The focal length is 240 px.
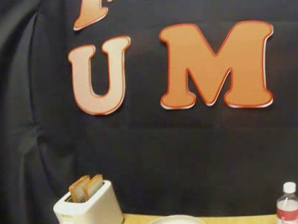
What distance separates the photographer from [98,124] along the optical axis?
86.2 cm

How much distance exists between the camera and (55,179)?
0.941 meters

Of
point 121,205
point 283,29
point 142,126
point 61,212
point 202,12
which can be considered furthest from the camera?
point 121,205

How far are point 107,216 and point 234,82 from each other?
570 mm

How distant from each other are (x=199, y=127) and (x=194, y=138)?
0.045 m

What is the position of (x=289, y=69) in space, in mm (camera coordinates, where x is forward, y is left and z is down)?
(598, -392, -155)

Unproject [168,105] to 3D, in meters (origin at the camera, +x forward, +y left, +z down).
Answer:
(0.745, -0.061, -0.023)

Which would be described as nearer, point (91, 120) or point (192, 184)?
point (192, 184)

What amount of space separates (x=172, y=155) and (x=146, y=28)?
48.5cm

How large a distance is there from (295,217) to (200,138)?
1.279 ft

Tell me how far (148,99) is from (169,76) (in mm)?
106

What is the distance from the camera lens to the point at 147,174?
806 mm

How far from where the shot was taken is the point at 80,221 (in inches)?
20.45

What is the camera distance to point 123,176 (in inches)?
33.38

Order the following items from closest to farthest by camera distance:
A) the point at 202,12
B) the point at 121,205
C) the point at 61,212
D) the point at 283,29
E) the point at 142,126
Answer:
the point at 61,212
the point at 283,29
the point at 202,12
the point at 142,126
the point at 121,205

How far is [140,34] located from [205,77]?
0.284m

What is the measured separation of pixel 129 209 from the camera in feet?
2.824

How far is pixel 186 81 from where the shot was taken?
71.7cm

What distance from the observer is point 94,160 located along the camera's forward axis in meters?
0.890

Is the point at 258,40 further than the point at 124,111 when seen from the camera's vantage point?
No

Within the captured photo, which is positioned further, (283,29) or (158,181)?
(158,181)

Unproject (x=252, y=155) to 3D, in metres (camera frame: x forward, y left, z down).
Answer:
(0.663, -0.311, 0.150)

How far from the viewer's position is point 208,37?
2.248ft
